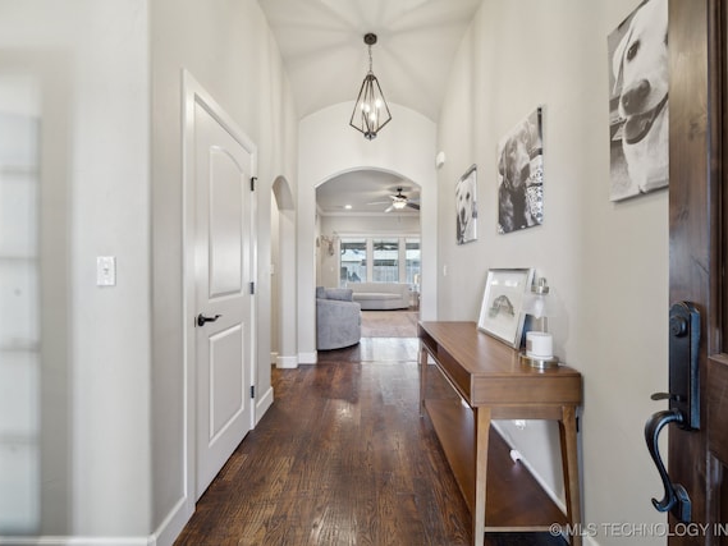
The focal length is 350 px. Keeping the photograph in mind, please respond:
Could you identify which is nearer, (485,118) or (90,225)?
(90,225)

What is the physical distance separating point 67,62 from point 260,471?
7.27ft

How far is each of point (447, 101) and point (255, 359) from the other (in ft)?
10.6

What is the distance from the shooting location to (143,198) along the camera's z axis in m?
1.47

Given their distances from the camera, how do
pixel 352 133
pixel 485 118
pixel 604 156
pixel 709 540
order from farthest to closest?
pixel 352 133 > pixel 485 118 > pixel 604 156 > pixel 709 540

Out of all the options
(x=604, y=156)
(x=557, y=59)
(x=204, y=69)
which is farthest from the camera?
(x=204, y=69)

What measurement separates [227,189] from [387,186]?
5.39 m

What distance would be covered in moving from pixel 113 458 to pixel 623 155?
225 cm

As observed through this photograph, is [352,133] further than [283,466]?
Yes

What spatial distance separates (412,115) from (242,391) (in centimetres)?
375

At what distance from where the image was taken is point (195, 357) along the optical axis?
1.82 meters

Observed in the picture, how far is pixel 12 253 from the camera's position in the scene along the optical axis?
1.47 m

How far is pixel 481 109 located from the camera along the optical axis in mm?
2637

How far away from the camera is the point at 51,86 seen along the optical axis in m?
1.47

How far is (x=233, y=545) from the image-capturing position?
5.07 feet

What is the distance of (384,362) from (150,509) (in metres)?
3.23

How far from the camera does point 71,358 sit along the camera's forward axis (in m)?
1.47

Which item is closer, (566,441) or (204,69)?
(566,441)

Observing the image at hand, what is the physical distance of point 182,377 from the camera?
5.63ft

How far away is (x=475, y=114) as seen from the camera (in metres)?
2.79

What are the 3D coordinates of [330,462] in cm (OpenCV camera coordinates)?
(-20, 117, 217)

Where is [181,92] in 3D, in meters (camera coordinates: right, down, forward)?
(-0.86, -0.85, 1.69)

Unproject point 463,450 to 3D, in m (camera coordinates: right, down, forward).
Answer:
(0.58, 1.02, 2.01)
